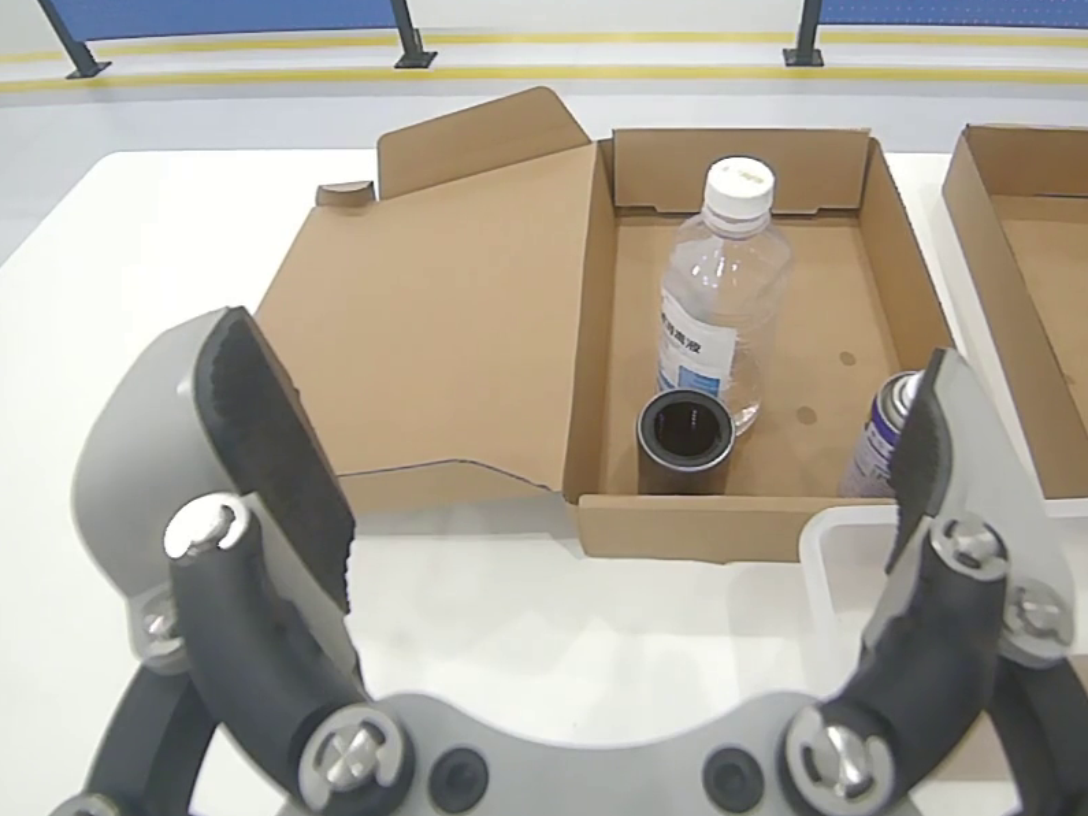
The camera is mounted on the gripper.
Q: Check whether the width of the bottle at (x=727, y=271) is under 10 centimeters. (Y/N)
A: Y.
